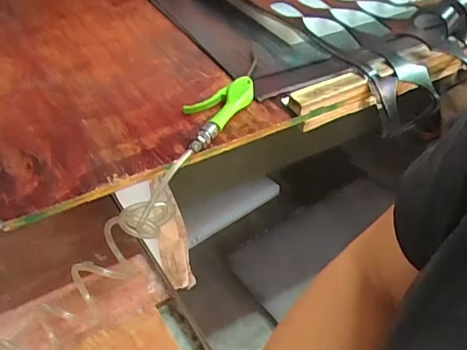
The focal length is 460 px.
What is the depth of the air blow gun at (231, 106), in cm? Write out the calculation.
Endpoints: (254, 57), (188, 149)
Real span ≈ 17.2 cm
Apparent span = √((254 − 188)² + (149 − 57)²) = 113 px
Depth = focal length × real span ÷ apparent span = 460 × 17.2 ÷ 113 = 70.0 cm
